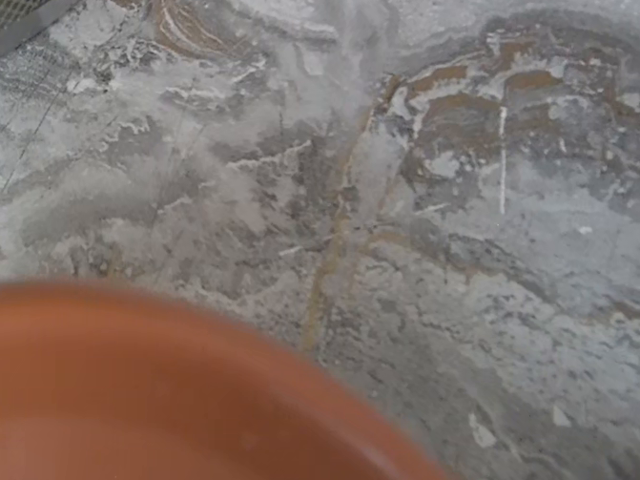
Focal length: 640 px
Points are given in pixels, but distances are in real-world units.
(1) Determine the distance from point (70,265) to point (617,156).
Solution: 147 mm
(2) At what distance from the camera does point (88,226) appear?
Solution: 156 mm
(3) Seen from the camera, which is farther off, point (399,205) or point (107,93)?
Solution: point (399,205)
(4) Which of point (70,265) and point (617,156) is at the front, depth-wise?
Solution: point (70,265)
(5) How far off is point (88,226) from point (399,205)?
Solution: 81 mm
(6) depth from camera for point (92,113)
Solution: 160 mm
